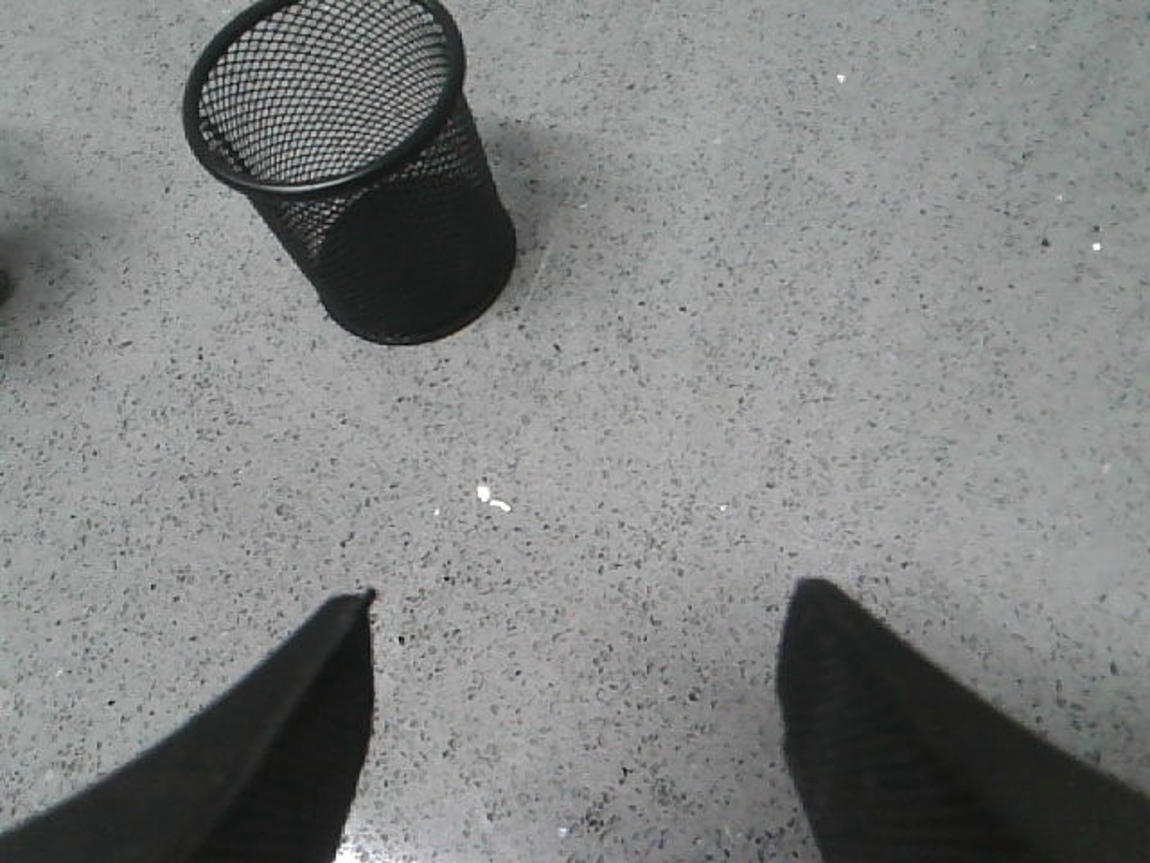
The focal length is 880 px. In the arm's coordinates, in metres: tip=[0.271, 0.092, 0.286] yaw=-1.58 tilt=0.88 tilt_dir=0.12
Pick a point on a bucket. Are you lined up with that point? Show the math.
Bucket: at (351, 180)
Spot straight below the gripper: (676, 793)
Error right in the image ~ -0.073 m
Error up in the image ~ 0.154 m
Image right, in the arm's axes = (cos(yaw), sin(yaw)) = (cos(-1.58), sin(-1.58)) = (-0.009, -1.000)
Image up, in the arm's axes = (-sin(yaw), cos(yaw)) = (1.000, -0.009)
Move = error right * image right + error up * image up = -0.073 * (-0.009, -1.000) + 0.154 * (1.000, -0.009) = (0.155, 0.072) m
Target = tip + move = (0.271, 0.092) + (0.155, 0.072) = (0.426, 0.164) m
Distance to move = sqrt(0.155**2 + 0.072**2) = 0.171 m
Lined up (within 0.02 m)? 0.171 >= 0.02, so no
